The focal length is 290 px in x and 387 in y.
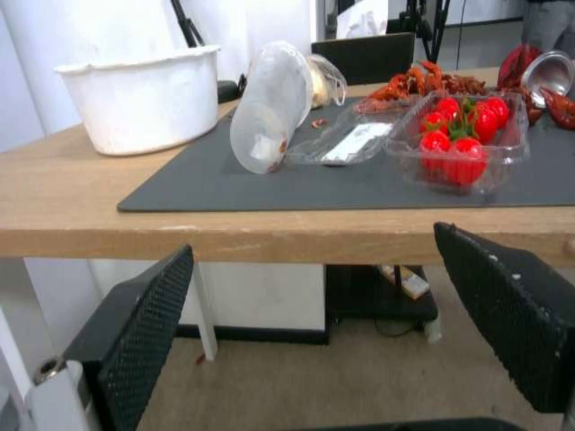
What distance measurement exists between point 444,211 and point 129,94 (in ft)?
1.187

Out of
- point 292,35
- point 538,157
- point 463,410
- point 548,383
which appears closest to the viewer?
point 548,383

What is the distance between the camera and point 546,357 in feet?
0.227

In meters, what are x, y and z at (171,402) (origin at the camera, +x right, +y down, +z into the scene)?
(-0.414, 0.485, 1.036)

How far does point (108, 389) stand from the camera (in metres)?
0.068

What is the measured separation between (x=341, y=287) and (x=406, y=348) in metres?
0.308

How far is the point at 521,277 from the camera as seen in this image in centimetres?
7.9

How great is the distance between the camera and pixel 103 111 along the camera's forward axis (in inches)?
14.61

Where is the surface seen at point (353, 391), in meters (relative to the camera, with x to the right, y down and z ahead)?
(0.229, 0.447, 1.018)

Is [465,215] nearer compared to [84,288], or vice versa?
[465,215]

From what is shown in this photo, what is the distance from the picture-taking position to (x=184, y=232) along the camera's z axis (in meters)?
0.234

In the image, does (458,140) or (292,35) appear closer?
(458,140)

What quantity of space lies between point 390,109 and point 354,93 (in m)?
0.219

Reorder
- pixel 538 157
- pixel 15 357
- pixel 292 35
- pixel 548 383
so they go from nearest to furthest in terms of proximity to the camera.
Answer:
pixel 548 383, pixel 538 157, pixel 15 357, pixel 292 35

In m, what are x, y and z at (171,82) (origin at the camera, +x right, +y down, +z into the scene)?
(-0.150, -0.133, 0.374)

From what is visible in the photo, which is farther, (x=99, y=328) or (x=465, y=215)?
(x=465, y=215)

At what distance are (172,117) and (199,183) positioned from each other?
0.137 meters

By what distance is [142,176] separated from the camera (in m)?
0.338

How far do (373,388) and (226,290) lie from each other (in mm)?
599

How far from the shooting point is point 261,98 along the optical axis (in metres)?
0.287

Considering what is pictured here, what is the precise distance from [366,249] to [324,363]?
98.3 cm

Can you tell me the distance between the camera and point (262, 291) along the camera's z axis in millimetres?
1113

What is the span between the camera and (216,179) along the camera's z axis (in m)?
0.306
